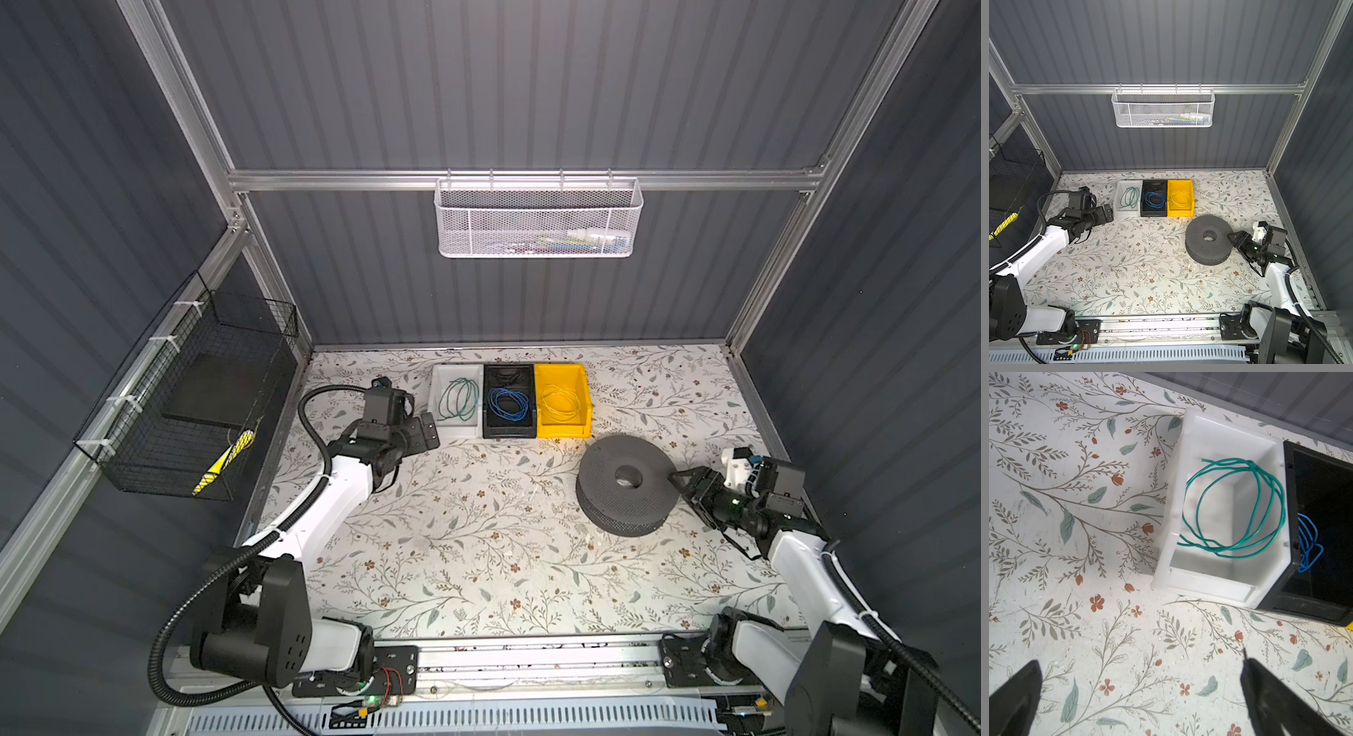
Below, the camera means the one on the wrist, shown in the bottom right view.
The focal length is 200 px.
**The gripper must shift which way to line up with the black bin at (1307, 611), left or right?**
right

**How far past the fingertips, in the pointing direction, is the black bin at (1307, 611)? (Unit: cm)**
about 11.9 cm

